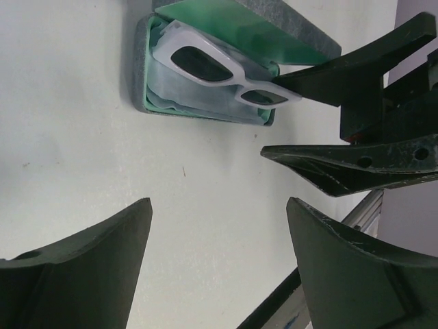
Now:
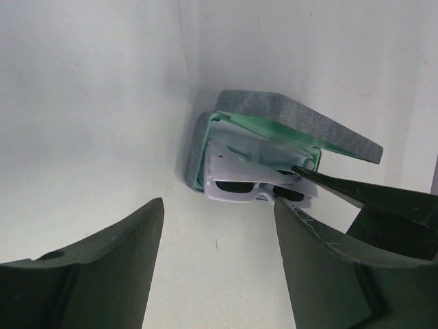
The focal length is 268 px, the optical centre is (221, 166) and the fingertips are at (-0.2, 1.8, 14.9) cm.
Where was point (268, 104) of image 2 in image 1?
out of view
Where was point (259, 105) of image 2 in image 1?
out of view
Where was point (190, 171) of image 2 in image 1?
[136, 90]
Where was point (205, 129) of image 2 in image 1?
[145, 36]
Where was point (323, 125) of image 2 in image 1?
[277, 8]
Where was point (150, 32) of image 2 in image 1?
out of view
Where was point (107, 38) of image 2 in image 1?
out of view
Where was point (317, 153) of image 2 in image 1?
[276, 70]
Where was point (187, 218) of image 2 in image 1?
[146, 143]
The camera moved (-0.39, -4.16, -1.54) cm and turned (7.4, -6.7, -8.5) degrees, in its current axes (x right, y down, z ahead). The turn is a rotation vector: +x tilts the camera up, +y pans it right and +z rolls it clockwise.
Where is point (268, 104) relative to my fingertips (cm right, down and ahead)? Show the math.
In image 1: out of view, so can't triangulate
Depth ≈ 16.3 cm
Right of the camera = (x - centre x) * depth / focal length = (268 - 221) * 16.3 / 268 = 2.9 cm
Down from the camera = (y - centre y) * depth / focal length = (104 - 166) * 16.3 / 268 = -3.8 cm
From the fingertips = (right, down, depth) - fingertips = (2.9, -3.8, 16.3) - (-0.2, 1.8, 14.9) = (3.1, -5.6, 1.4) cm
Between the fingers? no
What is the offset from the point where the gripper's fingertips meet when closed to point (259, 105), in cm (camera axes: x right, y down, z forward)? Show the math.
In image 1: out of view, so can't triangulate
Depth ≈ 16.8 cm
Right of the camera = (x - centre x) * depth / focal length = (259 - 221) * 16.8 / 268 = 2.4 cm
Down from the camera = (y - centre y) * depth / focal length = (105 - 166) * 16.8 / 268 = -3.8 cm
From the fingertips = (right, down, depth) - fingertips = (2.4, -3.8, 16.8) - (-0.2, 1.8, 14.9) = (2.6, -5.6, 1.9) cm
Between the fingers? no
